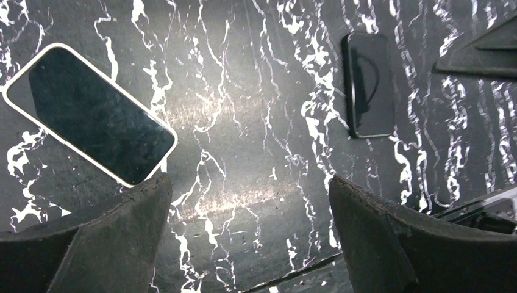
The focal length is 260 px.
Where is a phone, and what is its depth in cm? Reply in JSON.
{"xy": [61, 93], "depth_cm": 25.0}
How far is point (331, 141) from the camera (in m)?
0.36
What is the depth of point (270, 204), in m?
0.33
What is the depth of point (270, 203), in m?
0.33
